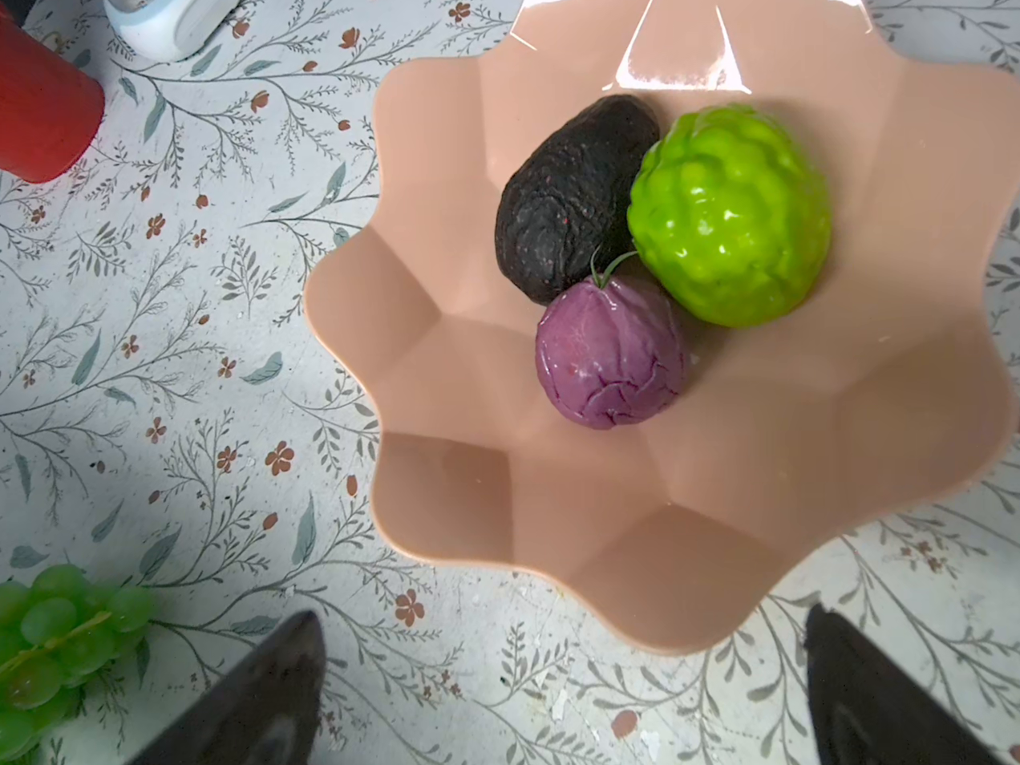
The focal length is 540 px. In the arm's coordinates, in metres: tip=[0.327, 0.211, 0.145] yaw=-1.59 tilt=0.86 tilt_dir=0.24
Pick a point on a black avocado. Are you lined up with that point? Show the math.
Black avocado: pixel (560, 221)
Going straight down, the gripper lands at: (632, 603)
Error right in the picture ≈ -0.022 m
Error up in the picture ≈ 0.126 m
Picture right, in the arm's axes = (cos(yaw), sin(yaw)) = (cos(-1.59), sin(-1.59)) = (-0.019, -1.000)
Picture up, in the arm's axes = (-sin(yaw), cos(yaw)) = (1.000, -0.019)
Move = error right × picture right + error up × picture up = -0.022 × (-0.019, -1.000) + 0.126 × (1.000, -0.019) = (0.126, 0.020) m
Goal = tip + move = (0.327, 0.211) + (0.126, 0.020) = (0.453, 0.231) m
Distance to move = √(0.126² + 0.020²) = 0.128 m
Lined up (within 0.02 m)? 0.128 ≥ 0.02, so no
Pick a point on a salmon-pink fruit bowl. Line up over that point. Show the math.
Salmon-pink fruit bowl: pixel (844, 412)
Going straight down, the gripper lands at: (632, 603)
Error right in the picture ≈ 0.071 m
Error up in the picture ≈ 0.054 m
Picture right, in the arm's axes = (cos(yaw), sin(yaw)) = (cos(-1.59), sin(-1.59)) = (-0.019, -1.000)
Picture up, in the arm's axes = (-sin(yaw), cos(yaw)) = (1.000, -0.019)
Move = error right × picture right + error up × picture up = 0.071 × (-0.019, -1.000) + 0.054 × (1.000, -0.019) = (0.053, -0.072) m
Goal = tip + move = (0.327, 0.211) + (0.053, -0.072) = (0.380, 0.139) m
Distance to move = √(0.053² + (-0.072)²) = 0.089 m
Lined up before the move (within 0.02 m)? 0.089 ≥ 0.02, so no
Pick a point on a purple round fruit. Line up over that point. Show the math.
Purple round fruit: pixel (609, 332)
Going straight down, the gripper lands at: (632, 603)
Error right in the picture ≈ -0.005 m
Error up in the picture ≈ 0.081 m
Picture right, in the arm's axes = (cos(yaw), sin(yaw)) = (cos(-1.59), sin(-1.59)) = (-0.019, -1.000)
Picture up, in the arm's axes = (-sin(yaw), cos(yaw)) = (1.000, -0.019)
Move = error right × picture right + error up × picture up = -0.005 × (-0.019, -1.000) + 0.081 × (1.000, -0.019) = (0.081, 0.003) m
Goal = tip + move = (0.327, 0.211) + (0.081, 0.003) = (0.408, 0.214) m
Distance to move = √(0.081² + 0.003²) = 0.081 m
Lined up before the move (within 0.02 m)? 0.081 ≥ 0.02, so no
